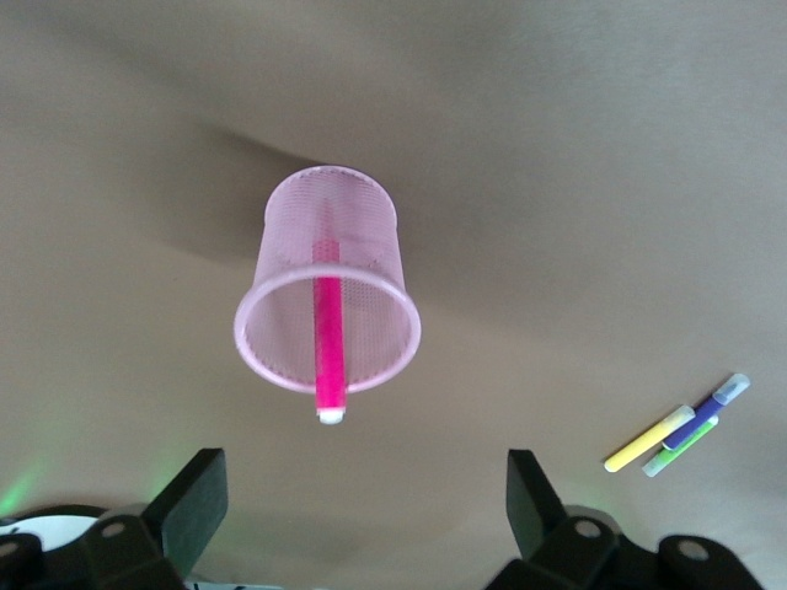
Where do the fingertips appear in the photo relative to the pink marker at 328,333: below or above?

below

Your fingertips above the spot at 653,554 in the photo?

yes

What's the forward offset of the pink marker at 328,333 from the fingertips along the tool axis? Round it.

8 centimeters

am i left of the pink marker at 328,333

no

